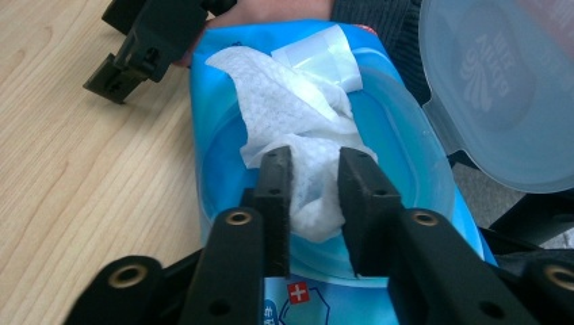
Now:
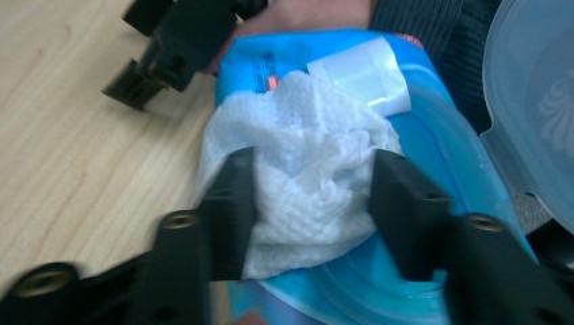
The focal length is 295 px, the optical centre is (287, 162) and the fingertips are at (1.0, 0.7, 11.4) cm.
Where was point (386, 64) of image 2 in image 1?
[340, 48]
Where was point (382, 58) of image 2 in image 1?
[336, 43]
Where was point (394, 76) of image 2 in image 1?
[346, 58]
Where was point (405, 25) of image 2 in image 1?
[361, 15]
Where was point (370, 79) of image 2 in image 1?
[326, 62]
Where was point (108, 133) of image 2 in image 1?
[90, 125]
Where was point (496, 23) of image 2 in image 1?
[425, 0]
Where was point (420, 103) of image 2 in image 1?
[370, 81]
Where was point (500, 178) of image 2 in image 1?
[438, 140]
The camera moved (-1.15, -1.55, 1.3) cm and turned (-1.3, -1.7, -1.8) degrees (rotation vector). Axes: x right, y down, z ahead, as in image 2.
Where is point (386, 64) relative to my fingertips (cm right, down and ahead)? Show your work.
Same point in image 1: (340, 48)
Lens distortion: small
With the camera's turn undone = (340, 48) rotated by (1.3, 1.7, 1.8) degrees = (353, 41)
Shift in x = 353 - 386 = -33 px
Pixels from centre = 353 - 287 = 66 px
Depth = (focal length * move right - pixels from centre * move ahead) / shift = (295 * (-1.15) - 66 * 1.3) / (-33) = (-339.25 - 85.8) / (-33) = -425.05 / (-33) = 12.9 cm
Right of the camera = (x - centre x) * depth / focal length = (386 - 287) * 12.9 / 295 = 4.3 cm
Down from the camera = (y - centre y) * depth / focal length = (64 - 162) * 12.9 / 295 = -4.3 cm
Offset = (right, down, depth) - fingertips = (4.3, -4.3, 12.9) - (1.0, 0.7, 11.4) = (3.3, -5.0, 1.5) cm
Between the fingers? no
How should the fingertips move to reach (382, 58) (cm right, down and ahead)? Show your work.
Same point in image 1: (336, 43)
Lens distortion: small
With the camera's turn undone = (336, 43) rotated by (1.3, 1.7, 1.8) degrees = (349, 36)
Shift in x = 349 - 382 = -33 px
Pixels from centre = 349 - 287 = 62 px
Depth = (focal length * move right - pixels from centre * move ahead) / shift = (295 * (-1.15) - 62 * 1.3) / (-33) = (-339.25 - 80.6) / (-33) = -419.85 / (-33) = 12.7 cm
Right of the camera = (x - centre x) * depth / focal length = (382 - 287) * 12.7 / 295 = 4.1 cm
Down from the camera = (y - centre y) * depth / focal length = (58 - 162) * 12.7 / 295 = -4.5 cm
Offset = (right, down, depth) - fingertips = (4.1, -4.5, 12.7) - (1.0, 0.7, 11.4) = (3.1, -5.2, 1.3) cm
Between the fingers? no
